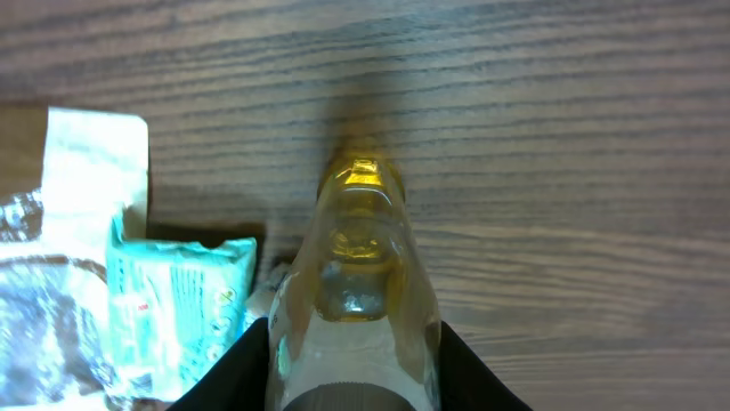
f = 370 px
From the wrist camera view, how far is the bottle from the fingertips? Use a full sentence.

The distance separating the bottle from the fingertips is 2 centimetres.

